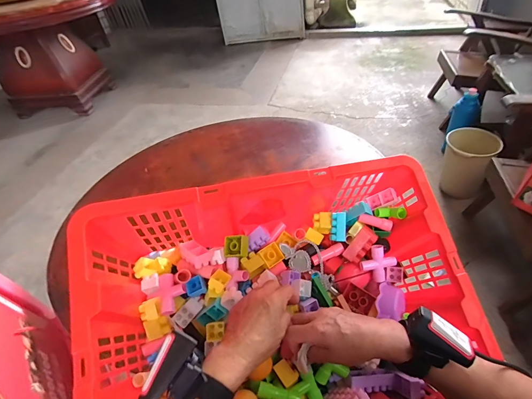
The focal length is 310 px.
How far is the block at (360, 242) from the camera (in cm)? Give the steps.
Edge pixels: (372, 229), (347, 260)
Real span: about 6.4 cm
Apparent span = sqrt((372 - 347)^2 + (260 - 229)^2) = 40 px
Distance from the camera = focal length * real span / apparent span = 310 * 6.4 / 40 = 49.6 cm
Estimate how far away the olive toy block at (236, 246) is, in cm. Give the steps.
Edge pixels: (224, 246), (248, 246)
Real span: about 4.0 cm
Apparent span = 248 - 224 = 24 px
Distance from the camera = focal length * real span / apparent span = 310 * 4.0 / 24 = 51.7 cm
